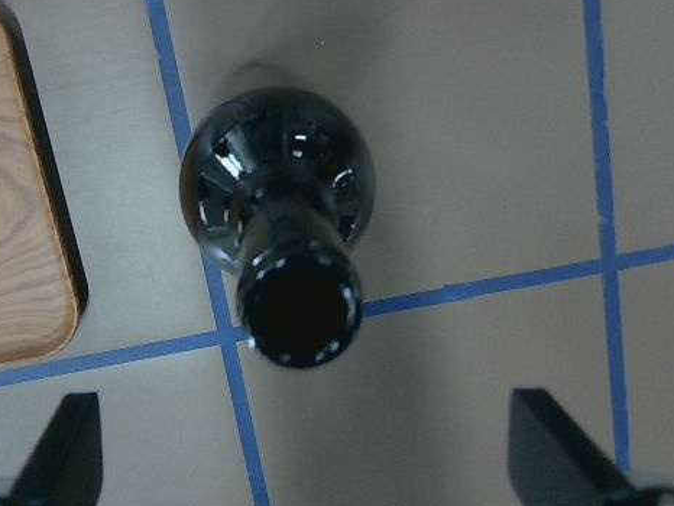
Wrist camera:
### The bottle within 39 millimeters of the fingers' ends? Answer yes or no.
No

